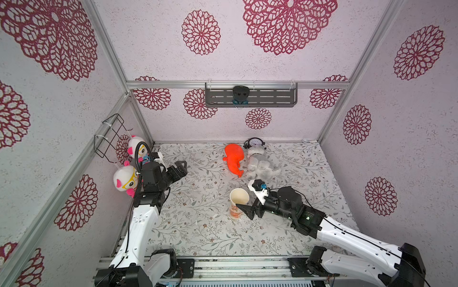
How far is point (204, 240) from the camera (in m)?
0.830
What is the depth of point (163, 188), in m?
0.651
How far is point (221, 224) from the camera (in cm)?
88.0
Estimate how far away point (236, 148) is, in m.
1.089
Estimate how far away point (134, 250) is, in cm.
43.2
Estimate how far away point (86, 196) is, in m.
0.707
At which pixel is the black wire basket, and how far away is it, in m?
(106, 142), 0.769 m
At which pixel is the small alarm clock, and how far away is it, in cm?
(252, 141), 121.6 cm
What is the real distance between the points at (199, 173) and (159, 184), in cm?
44.1
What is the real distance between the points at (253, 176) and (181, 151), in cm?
51.3
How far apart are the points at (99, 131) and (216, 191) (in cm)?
61.9
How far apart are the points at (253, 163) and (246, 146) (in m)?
0.257
